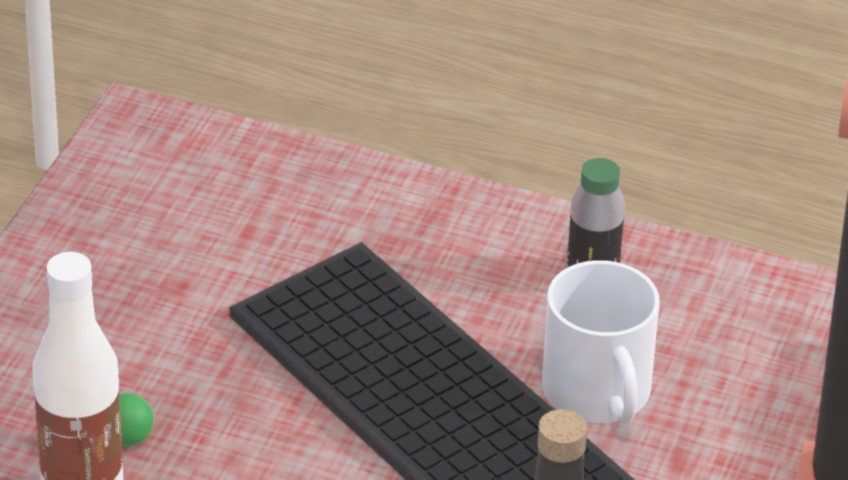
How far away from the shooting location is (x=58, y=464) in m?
2.352

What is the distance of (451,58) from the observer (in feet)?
13.436

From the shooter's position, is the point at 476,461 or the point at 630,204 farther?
the point at 630,204

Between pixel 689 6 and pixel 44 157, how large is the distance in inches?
34.00

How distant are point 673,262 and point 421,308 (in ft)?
0.715

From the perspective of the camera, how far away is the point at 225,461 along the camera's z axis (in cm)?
245.0

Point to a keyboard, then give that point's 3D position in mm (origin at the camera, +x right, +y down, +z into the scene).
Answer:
[403, 373], at (-16, 102, 2503)

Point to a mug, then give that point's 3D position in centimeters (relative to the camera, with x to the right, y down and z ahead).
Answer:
(600, 341), at (13.1, 7.5, 243.6)

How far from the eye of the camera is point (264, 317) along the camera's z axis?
2546 millimetres

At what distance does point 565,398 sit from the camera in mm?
2487

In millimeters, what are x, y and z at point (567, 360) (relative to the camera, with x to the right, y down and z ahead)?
(108, 90, 2461)

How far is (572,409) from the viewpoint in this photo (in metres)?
2.489

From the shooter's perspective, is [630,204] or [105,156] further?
[630,204]

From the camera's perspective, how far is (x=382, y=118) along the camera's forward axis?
13.131 feet

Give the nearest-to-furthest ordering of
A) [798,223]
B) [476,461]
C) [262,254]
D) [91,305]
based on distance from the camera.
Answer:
[91,305]
[476,461]
[262,254]
[798,223]

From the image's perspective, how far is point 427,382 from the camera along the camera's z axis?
249.6cm

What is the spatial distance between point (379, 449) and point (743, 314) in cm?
33.0

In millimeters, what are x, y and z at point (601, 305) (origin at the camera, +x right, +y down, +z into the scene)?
(136, 50, 2521)

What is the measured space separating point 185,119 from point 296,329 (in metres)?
0.294
